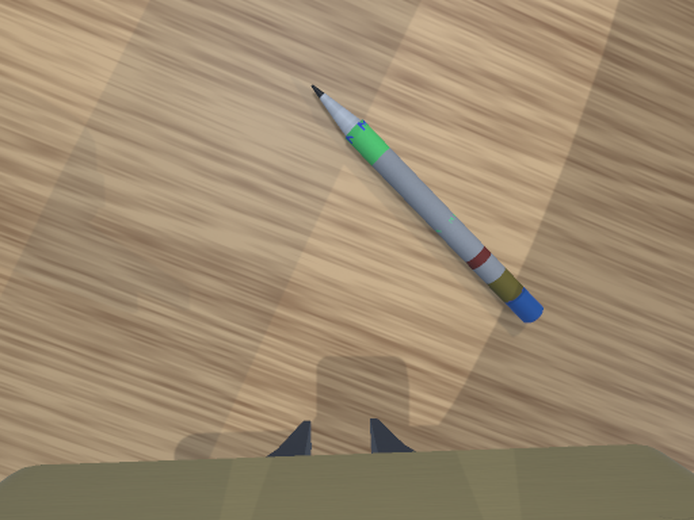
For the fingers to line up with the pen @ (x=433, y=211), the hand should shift 37 mm to the right.
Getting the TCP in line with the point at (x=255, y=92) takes 34 mm to the left and 123 mm up.
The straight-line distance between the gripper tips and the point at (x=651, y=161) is 172 mm.
